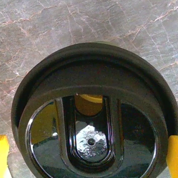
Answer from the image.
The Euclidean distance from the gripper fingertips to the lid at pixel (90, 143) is 0.6 cm.
